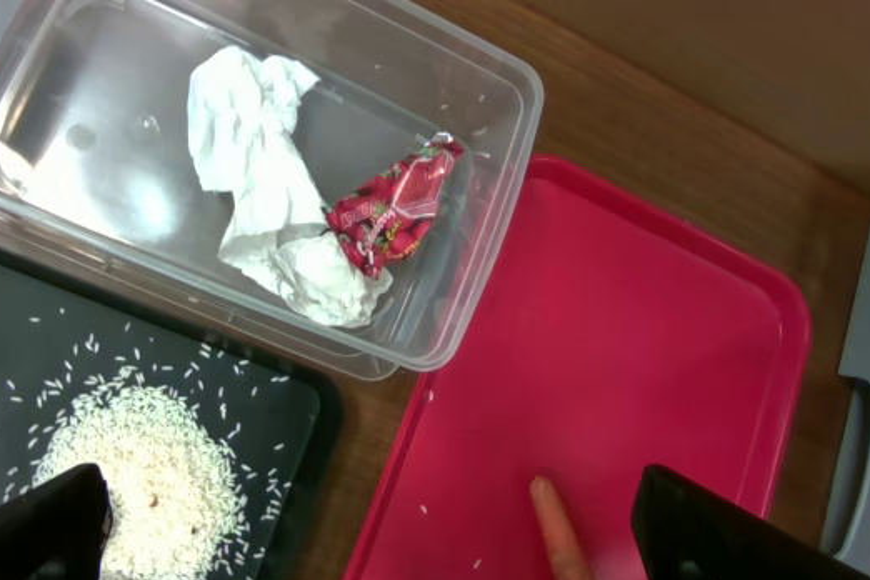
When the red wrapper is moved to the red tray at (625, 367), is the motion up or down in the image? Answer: down
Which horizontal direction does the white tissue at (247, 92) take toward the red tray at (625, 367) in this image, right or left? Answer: right
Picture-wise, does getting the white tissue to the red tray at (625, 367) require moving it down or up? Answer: down
